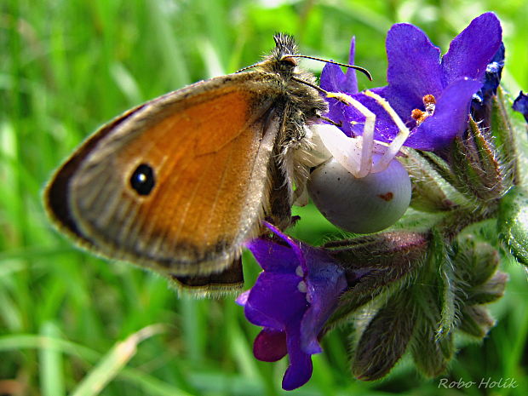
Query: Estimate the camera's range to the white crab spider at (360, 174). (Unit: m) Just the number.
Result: 0.053
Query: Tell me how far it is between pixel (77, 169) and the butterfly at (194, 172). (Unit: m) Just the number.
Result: 0.007
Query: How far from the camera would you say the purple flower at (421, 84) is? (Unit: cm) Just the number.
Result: 5.8
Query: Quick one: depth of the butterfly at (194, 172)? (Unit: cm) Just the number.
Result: 5.2
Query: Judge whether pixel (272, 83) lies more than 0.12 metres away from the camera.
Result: no
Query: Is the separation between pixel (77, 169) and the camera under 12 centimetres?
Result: yes
